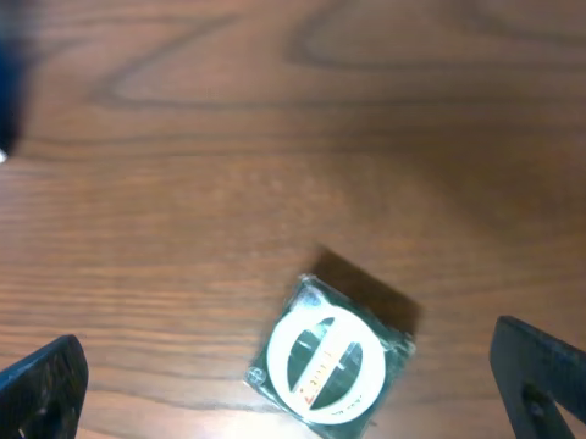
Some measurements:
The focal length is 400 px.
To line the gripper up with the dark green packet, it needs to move 0.03 meters to the right.
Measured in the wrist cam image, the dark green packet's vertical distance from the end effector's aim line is 0.08 meters down.
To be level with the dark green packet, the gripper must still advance 0.07 meters.
